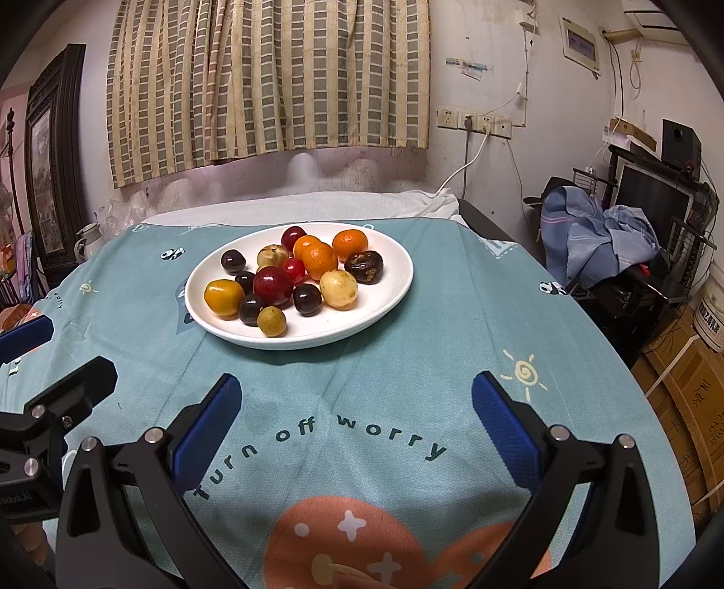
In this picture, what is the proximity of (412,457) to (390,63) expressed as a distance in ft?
3.542

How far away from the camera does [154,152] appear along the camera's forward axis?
86.6 cm

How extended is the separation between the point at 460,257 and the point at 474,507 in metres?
0.278

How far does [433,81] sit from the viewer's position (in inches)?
32.60

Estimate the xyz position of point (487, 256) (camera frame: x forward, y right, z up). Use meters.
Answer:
(0.361, 0.182, 0.056)

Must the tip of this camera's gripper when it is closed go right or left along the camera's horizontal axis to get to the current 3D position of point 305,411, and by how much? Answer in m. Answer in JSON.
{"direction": "left", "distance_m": 0.039}

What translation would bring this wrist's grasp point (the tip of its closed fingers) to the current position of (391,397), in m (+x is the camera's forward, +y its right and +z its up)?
(0.063, 0.023, -0.037)

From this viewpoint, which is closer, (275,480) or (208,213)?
(275,480)

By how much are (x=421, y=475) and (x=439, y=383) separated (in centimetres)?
7.3

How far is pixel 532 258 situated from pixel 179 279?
1.751 feet

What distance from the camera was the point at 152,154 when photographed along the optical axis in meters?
0.864

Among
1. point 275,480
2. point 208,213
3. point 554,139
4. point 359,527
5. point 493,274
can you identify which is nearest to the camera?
point 359,527

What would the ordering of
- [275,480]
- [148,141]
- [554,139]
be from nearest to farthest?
[275,480] → [148,141] → [554,139]

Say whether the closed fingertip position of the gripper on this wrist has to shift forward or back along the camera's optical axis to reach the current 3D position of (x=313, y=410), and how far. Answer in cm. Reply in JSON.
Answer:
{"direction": "forward", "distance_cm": 5.4}

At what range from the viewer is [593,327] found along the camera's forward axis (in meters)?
0.239

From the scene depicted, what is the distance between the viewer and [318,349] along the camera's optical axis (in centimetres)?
23.4

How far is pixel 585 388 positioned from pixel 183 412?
0.280 metres

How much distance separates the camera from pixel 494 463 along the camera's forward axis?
133 millimetres

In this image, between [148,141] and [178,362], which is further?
[148,141]

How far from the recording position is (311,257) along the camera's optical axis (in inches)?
11.98

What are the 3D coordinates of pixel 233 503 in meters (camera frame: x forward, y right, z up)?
(0.122, -0.076, -0.126)

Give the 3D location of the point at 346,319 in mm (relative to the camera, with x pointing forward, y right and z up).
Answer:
(265, -12, -22)

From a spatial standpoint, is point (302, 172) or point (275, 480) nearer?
point (275, 480)

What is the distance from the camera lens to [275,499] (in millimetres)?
127

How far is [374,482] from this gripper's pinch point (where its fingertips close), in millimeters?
74

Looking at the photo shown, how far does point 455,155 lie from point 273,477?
119.2 cm

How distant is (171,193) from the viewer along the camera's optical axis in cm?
103.2
